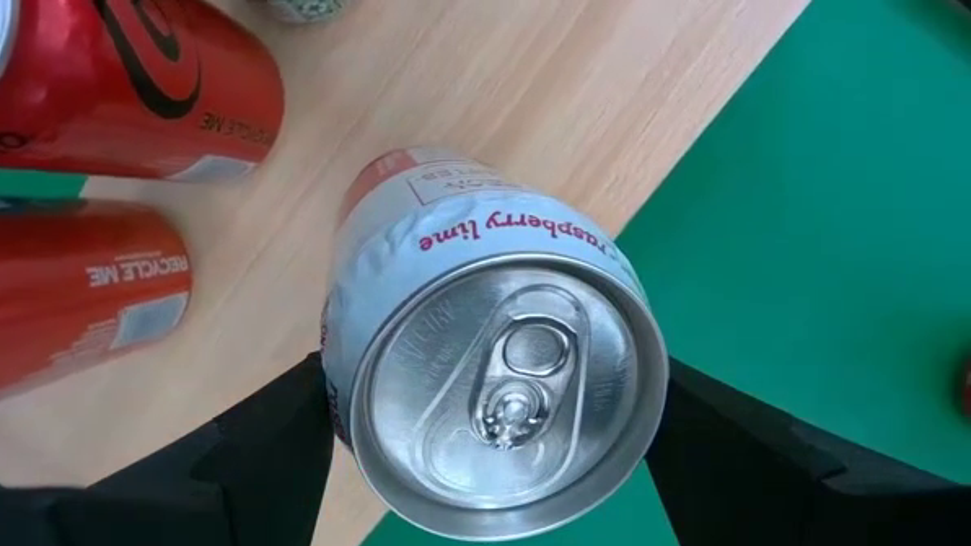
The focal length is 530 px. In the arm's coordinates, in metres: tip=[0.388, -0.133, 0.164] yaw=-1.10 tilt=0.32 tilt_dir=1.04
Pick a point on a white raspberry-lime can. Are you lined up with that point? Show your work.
White raspberry-lime can: at (491, 367)
Spot straight below the gripper: (497, 382)
Gap right in the picture ≈ 0.001 m
Gap up in the picture ≈ 0.008 m
Picture right, in the arm's axes = (cos(yaw), sin(yaw)) = (cos(-1.10), sin(-1.10)) = (0.454, -0.891)
Picture up, in the arm's axes = (-sin(yaw), cos(yaw)) = (0.891, 0.454)
Move = gap right · picture right + gap up · picture up = 0.001 · (0.454, -0.891) + 0.008 · (0.891, 0.454) = (0.008, 0.003) m
New position = tip + move = (0.388, -0.133) + (0.008, 0.003) = (0.396, -0.130) m
Distance to move = √(0.008² + 0.003²) = 0.009 m
Lined up (within 0.02 m)? 0.009 < 0.02, so yes
